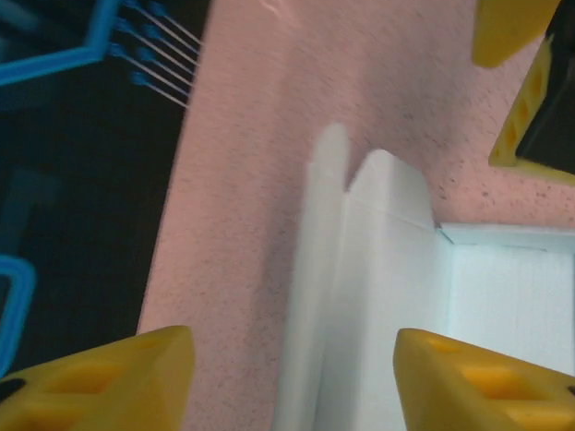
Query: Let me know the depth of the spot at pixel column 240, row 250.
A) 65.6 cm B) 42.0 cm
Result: B
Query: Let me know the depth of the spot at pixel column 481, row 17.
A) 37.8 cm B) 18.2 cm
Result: B
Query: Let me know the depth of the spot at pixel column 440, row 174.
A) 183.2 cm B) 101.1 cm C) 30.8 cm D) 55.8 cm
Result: C
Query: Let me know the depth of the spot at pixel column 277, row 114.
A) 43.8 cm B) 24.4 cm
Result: A
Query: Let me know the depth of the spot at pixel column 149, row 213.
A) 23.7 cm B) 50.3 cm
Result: B
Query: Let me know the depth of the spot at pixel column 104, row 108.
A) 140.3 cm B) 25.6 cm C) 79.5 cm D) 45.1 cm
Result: D
